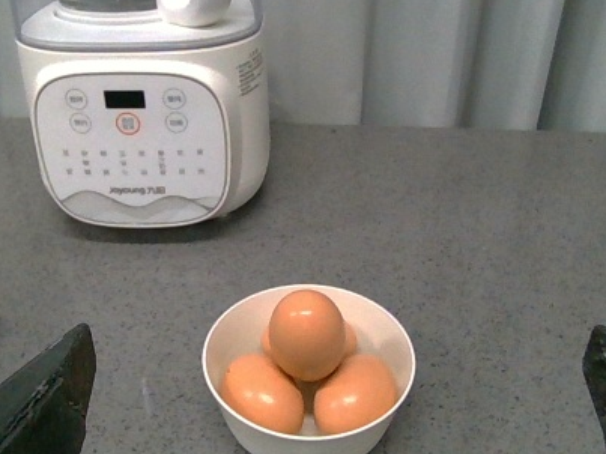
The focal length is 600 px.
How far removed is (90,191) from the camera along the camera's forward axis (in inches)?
18.69

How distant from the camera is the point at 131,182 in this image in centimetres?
47.1

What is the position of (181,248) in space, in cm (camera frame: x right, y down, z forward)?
(-10.4, 1.8, 50.8)

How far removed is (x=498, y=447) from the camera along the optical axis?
0.347 m

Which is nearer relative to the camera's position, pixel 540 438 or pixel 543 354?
pixel 540 438

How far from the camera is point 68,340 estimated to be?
0.093 metres

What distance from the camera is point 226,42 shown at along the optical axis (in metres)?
0.443

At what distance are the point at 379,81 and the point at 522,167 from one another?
19.9 centimetres

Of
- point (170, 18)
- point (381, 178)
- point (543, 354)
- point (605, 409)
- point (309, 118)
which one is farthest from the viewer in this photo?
point (309, 118)

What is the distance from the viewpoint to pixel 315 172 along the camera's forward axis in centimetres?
63.4

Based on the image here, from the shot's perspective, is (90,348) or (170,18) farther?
(170,18)

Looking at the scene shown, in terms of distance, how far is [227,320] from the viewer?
1.207 ft

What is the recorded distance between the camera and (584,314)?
1.466ft

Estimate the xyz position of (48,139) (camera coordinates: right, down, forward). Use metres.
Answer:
(-0.194, -0.067, 0.448)

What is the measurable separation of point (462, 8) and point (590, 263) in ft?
1.082

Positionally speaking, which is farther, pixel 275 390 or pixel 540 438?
pixel 540 438

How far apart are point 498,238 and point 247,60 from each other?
0.264 metres

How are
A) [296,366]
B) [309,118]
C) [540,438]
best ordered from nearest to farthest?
[296,366], [540,438], [309,118]

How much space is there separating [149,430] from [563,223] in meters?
0.405

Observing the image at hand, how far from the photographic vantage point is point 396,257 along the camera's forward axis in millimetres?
503

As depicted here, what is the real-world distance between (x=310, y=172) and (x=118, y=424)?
351 mm

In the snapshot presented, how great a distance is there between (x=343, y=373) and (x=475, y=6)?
51.2 centimetres

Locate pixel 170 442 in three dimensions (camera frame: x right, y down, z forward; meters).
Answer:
(-0.076, 0.124, 0.344)
